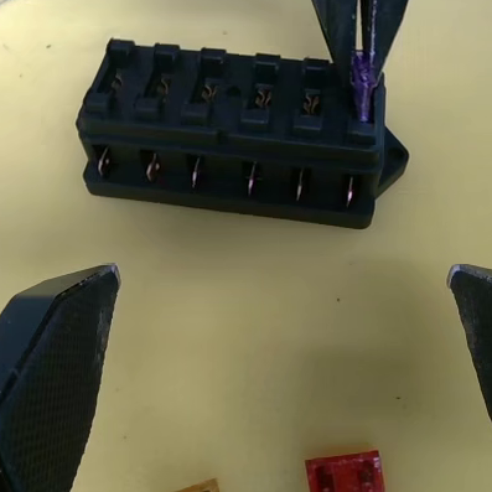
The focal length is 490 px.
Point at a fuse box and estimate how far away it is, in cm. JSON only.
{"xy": [237, 133], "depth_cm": 13.5}
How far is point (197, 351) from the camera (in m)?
0.132
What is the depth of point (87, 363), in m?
0.084
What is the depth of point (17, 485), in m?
0.060
